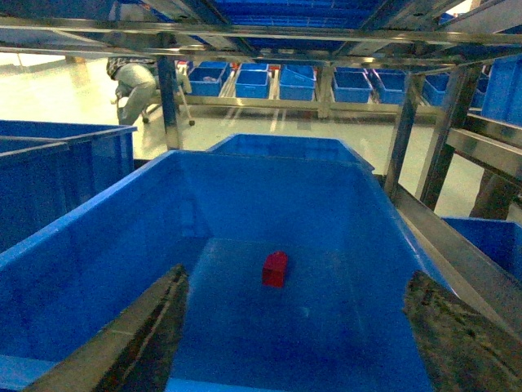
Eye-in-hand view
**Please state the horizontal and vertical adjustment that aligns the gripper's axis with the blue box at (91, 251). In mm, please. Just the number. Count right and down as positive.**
[-186, 134]

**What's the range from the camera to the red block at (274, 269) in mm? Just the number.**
487

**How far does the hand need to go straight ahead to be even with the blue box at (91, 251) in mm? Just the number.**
179

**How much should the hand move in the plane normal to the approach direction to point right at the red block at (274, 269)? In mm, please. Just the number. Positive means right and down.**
[-1, 258]

